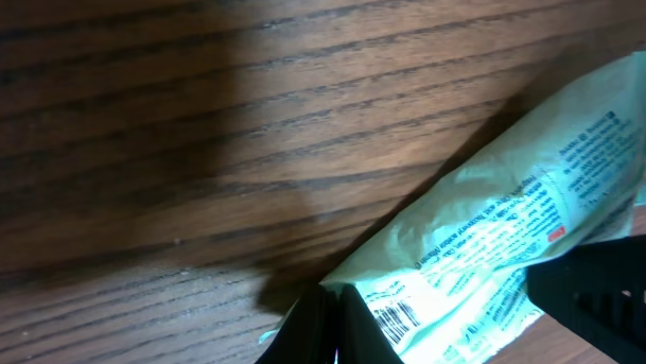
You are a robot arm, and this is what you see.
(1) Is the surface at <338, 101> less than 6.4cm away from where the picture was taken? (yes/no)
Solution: No.
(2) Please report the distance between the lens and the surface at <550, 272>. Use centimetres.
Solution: About 10.7cm.
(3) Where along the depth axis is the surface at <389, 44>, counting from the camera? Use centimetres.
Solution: About 8.3cm.
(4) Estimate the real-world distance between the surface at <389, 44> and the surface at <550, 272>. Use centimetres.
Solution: About 8.7cm.
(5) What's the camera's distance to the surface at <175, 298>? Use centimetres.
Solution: About 9.1cm.
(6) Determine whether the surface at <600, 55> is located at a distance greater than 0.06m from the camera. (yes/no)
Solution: Yes.
